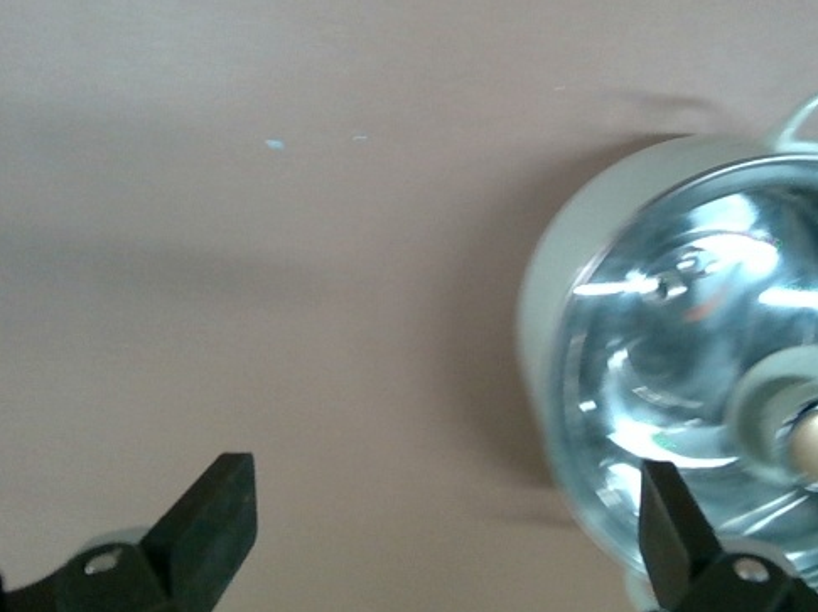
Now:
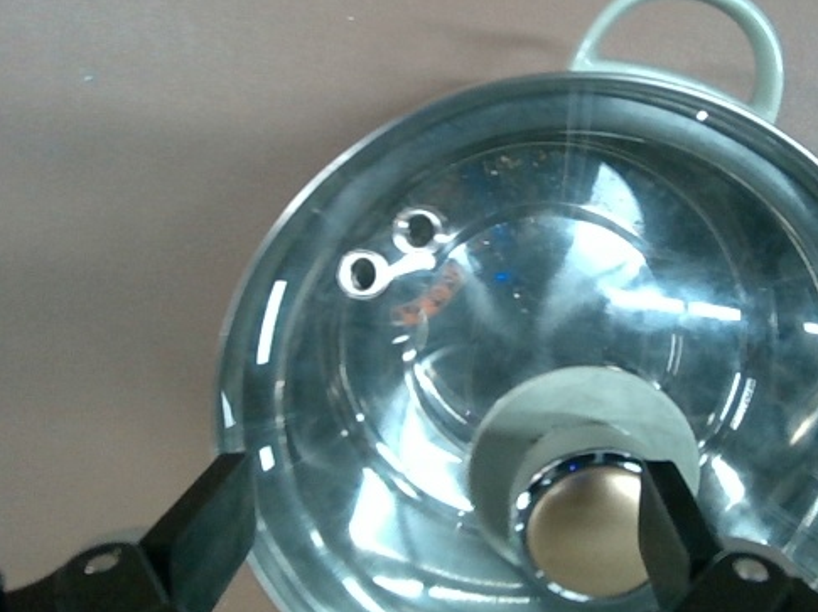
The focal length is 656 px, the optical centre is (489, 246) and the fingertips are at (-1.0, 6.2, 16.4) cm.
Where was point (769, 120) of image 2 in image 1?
out of view
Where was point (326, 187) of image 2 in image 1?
[631, 226]
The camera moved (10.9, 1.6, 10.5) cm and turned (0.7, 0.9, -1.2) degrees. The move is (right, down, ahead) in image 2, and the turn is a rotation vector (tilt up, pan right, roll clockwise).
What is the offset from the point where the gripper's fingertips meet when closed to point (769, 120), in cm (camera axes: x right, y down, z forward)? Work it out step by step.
In image 1: out of view, so can't triangulate
Estimated depth ~ 21.8 cm
Right of the camera = (x - centre x) * depth / focal length = (769 - 489) * 21.8 / 656 = 9.3 cm
Down from the camera = (y - centre y) * depth / focal length = (120 - 246) * 21.8 / 656 = -4.2 cm
Offset = (right, down, depth) - fingertips = (9.3, -4.2, 21.8) - (-1.0, 6.2, 16.4) = (10.3, -10.4, 5.4) cm
Between the fingers? no
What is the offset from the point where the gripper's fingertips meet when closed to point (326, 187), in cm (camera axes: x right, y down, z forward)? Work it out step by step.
In image 1: (631, 226)
Lens distortion: small
Without the rotation = (631, 226) rotated by (-0.7, -0.9, 1.2) degrees = (621, 237)
Shift in x = 621 - 326 = 295 px
Pixels from centre = 621 - 489 = 132 px
Depth = (focal length * move right - pixels from centre * move ahead) / shift = (656 * 10.9 - 132 * 10.5) / 295 = (7150.4 - 1386) / 295 = 5764.4 / 295 = 19.5 cm
Right of the camera = (x - centre x) * depth / focal length = (326 - 489) * 19.5 / 656 = -4.8 cm
Down from the camera = (y - centre y) * depth / focal length = (187 - 246) * 19.5 / 656 = -1.8 cm
Offset = (right, down, depth) - fingertips = (-4.8, -1.8, 19.5) - (-1.0, 6.2, 16.4) = (-3.8, -8.0, 3.1) cm
Between the fingers? no
